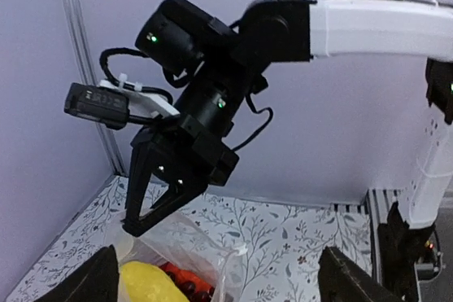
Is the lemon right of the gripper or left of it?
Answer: left
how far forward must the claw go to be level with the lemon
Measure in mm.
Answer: 105
